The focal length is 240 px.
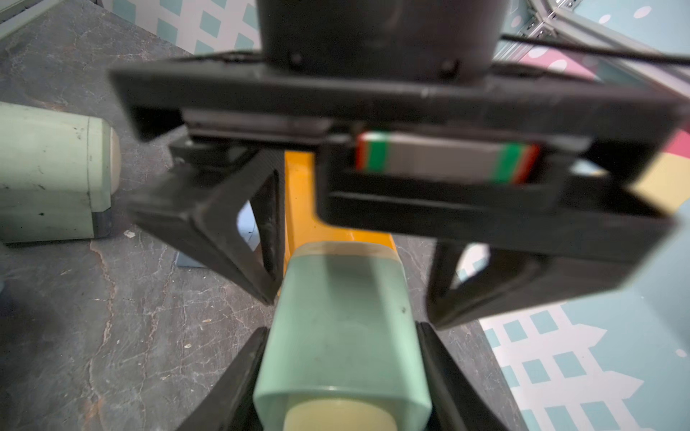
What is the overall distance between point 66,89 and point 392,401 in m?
0.40

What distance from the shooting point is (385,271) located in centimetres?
9.8

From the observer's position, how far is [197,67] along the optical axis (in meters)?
0.05

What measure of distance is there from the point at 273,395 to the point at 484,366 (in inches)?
18.34

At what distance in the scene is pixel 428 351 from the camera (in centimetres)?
8.0

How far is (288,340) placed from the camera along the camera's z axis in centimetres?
7.6

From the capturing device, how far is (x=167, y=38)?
43.6 cm

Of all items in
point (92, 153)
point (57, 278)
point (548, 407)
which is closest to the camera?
point (92, 153)

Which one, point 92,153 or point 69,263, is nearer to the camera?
point 92,153

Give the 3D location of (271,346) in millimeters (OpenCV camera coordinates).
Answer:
(-22, 40, 76)

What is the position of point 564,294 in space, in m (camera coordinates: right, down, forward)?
(0.052, 0.019, 0.056)

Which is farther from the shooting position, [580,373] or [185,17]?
[185,17]

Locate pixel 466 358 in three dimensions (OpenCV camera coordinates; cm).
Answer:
(20.2, 22.3, 38.4)

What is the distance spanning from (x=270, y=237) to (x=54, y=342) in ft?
0.59

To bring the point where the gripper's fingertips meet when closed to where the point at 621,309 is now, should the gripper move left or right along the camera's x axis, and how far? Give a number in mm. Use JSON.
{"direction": "right", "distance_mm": 413}

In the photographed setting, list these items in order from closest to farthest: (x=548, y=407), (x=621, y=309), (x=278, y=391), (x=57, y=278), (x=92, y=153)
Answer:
1. (x=278, y=391)
2. (x=92, y=153)
3. (x=57, y=278)
4. (x=621, y=309)
5. (x=548, y=407)

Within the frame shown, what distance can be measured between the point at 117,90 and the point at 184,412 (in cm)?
21.7

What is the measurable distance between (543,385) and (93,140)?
640 mm

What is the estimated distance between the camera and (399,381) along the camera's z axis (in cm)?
6.9

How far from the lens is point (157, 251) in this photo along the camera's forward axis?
0.22 metres

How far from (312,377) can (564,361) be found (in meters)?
0.52

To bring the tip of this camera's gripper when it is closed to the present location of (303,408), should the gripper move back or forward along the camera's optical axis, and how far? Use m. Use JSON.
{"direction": "back", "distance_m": 0.029}

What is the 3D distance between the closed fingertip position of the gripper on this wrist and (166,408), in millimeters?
168

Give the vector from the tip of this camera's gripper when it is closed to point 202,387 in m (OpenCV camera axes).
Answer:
(-0.108, 0.080, 0.093)

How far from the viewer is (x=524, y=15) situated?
1.688 feet

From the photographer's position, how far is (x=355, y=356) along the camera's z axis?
72mm

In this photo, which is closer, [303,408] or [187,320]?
[303,408]
